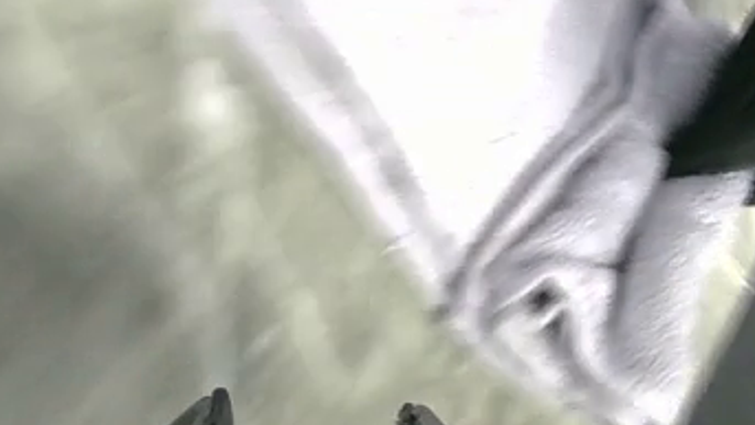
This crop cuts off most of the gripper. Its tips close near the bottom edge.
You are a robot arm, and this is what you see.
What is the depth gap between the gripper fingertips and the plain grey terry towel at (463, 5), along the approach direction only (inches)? approx. 5 in
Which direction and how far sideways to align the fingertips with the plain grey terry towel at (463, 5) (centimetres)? right by 3 cm
